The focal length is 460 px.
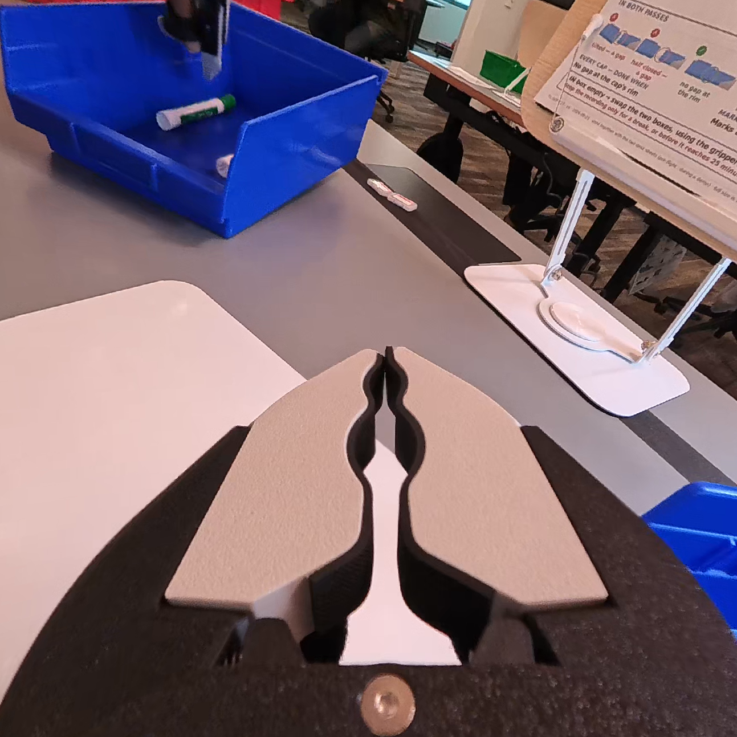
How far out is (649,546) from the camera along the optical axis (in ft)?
0.22

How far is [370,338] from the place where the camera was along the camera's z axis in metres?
0.36

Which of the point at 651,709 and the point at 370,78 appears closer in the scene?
the point at 651,709

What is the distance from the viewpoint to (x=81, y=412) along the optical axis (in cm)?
24.2

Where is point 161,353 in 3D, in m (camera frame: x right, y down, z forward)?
(-0.125, -0.008, 0.288)

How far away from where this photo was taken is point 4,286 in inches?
11.57

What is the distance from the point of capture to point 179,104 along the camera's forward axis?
0.55 metres

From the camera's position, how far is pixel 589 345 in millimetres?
446

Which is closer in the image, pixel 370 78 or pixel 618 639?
pixel 618 639

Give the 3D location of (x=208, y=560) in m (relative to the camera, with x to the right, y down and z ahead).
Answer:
(-0.024, 0.029, 0.069)

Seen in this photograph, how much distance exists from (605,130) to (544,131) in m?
0.06

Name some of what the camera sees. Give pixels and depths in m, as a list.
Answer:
- green marker (195, 112): 0.541 m
- white whiteboard (48, 428): 0.230 m
- white stand (581, 340): 0.449 m

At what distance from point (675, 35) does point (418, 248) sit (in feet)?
0.89

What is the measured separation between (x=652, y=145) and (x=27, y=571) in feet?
1.54

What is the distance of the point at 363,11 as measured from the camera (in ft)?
10.75

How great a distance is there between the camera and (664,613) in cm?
5.9

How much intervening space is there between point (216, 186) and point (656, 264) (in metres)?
2.38
